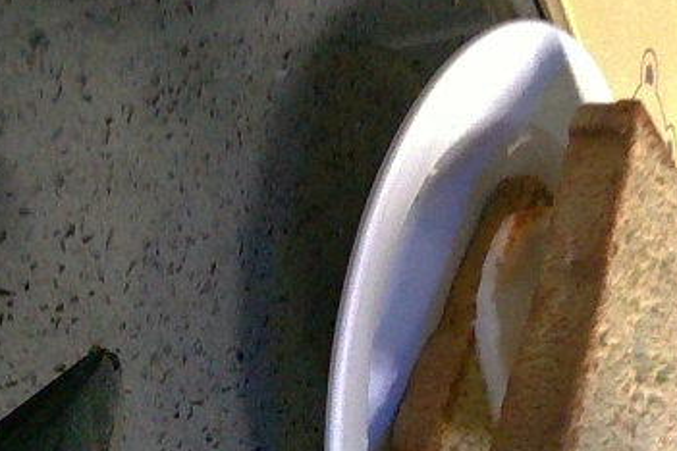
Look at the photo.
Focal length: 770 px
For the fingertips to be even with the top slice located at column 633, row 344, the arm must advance eighty-two millimetres.
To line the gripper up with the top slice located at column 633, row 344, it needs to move sixty-four millimetres to the right.
